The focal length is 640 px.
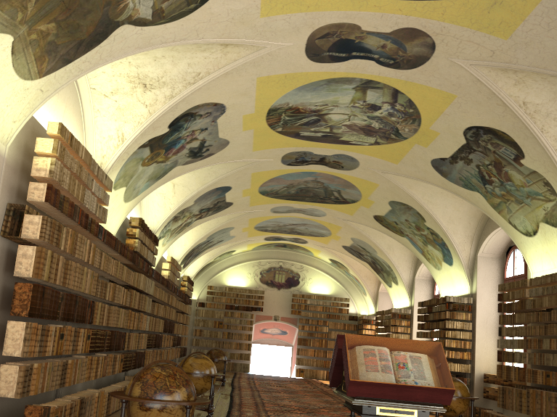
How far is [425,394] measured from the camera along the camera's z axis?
7663 millimetres

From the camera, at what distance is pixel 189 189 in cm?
2081

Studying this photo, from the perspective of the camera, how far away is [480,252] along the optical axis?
21.6 metres

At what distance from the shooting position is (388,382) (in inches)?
299

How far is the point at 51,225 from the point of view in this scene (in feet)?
31.7

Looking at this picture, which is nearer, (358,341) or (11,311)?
(358,341)

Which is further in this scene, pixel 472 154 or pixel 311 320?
pixel 311 320

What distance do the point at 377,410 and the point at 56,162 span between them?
582 centimetres

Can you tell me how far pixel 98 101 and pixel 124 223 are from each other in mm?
6039

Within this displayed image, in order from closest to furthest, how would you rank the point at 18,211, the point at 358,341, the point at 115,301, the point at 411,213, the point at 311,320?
the point at 358,341
the point at 18,211
the point at 115,301
the point at 411,213
the point at 311,320

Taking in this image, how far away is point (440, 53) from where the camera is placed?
40.2 feet

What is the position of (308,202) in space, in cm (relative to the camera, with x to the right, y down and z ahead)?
(120, -23, 2610)

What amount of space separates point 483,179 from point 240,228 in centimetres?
1595

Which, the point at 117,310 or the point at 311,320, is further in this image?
the point at 311,320

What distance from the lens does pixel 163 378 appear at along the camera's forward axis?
786 centimetres

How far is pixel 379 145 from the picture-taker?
17844 mm

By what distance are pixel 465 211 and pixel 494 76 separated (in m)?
9.01

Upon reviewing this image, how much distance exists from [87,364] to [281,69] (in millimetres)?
7167

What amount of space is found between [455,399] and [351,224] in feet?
46.0

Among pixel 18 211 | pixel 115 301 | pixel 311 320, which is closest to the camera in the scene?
pixel 18 211

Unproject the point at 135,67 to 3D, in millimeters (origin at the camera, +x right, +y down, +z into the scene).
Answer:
(-2754, -2725, 12344)

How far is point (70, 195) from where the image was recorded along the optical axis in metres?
10.7

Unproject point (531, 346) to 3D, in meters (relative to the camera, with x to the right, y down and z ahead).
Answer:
(5.77, 3.15, 14.84)
